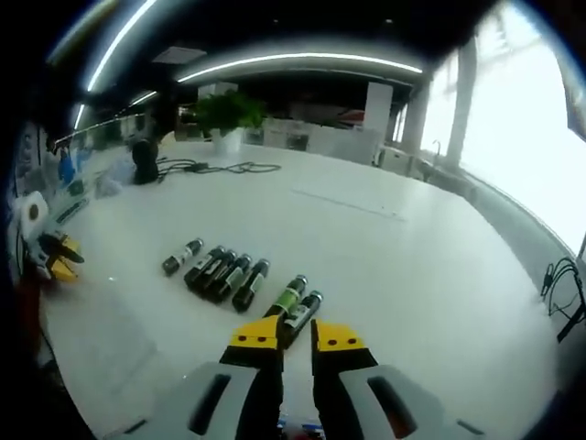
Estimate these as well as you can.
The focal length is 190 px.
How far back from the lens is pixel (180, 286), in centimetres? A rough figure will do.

18 centimetres

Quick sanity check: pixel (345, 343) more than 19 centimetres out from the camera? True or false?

False

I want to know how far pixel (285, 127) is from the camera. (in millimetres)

3615 millimetres

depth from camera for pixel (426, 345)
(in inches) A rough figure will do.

6 inches

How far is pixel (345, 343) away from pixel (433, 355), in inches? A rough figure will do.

6 inches

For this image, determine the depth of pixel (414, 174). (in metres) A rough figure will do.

2.16 metres

